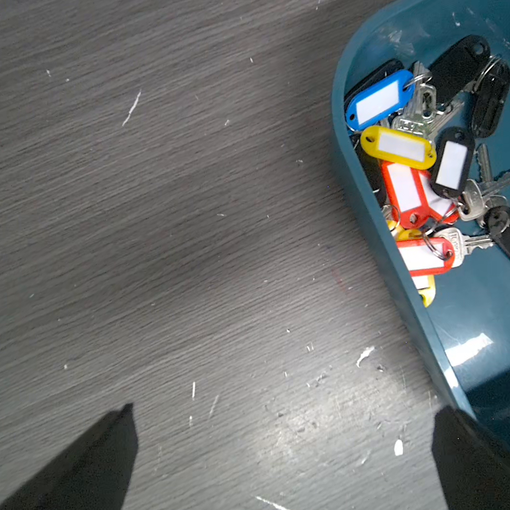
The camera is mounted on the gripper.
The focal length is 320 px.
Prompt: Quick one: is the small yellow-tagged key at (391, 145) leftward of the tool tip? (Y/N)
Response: N

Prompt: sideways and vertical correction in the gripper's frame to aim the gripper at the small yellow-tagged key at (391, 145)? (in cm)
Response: right 7.1 cm, up 5.1 cm

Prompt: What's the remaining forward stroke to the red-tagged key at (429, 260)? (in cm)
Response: ~11.8 cm

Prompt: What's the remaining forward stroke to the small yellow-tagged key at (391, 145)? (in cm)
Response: ~14.3 cm

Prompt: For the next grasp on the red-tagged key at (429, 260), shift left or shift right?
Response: right

